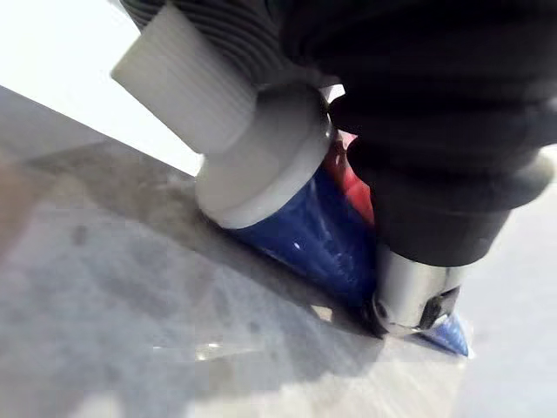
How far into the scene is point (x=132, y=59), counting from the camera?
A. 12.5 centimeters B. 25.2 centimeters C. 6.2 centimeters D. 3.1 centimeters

C

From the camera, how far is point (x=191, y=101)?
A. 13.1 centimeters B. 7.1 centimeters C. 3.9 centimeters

B

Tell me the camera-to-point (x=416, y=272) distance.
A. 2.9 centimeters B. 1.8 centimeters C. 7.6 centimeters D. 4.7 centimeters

C

